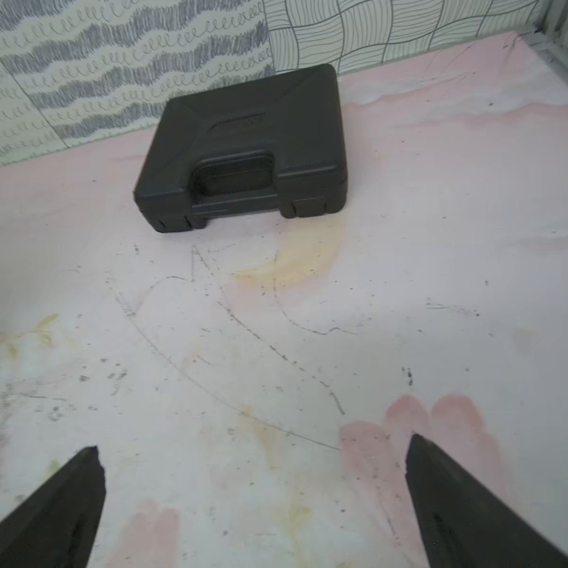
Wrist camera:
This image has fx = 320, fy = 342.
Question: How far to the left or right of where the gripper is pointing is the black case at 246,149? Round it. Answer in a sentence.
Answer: The left-right offset of the black case at 246,149 with respect to the end effector is 1 cm to the left.

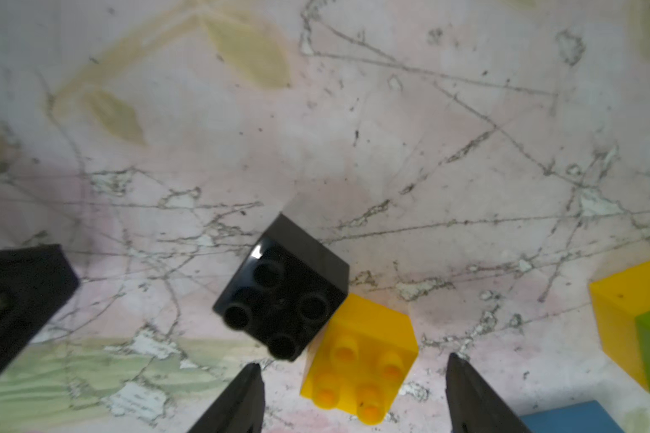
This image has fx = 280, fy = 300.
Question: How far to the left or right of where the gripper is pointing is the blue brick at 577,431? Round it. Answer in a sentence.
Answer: The left-right offset of the blue brick at 577,431 with respect to the end effector is 9 cm to the right.

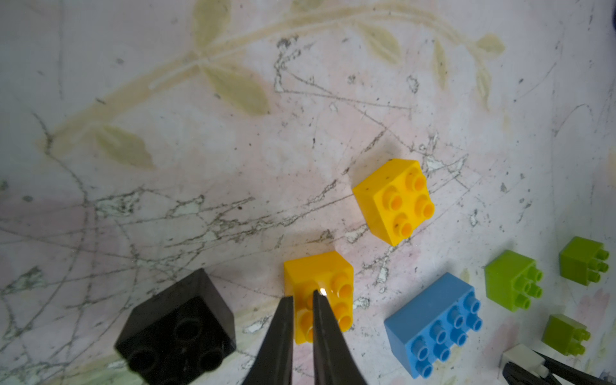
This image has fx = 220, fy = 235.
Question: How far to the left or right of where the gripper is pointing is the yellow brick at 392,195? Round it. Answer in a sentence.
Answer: The left-right offset of the yellow brick at 392,195 with respect to the end effector is 4 cm to the right.

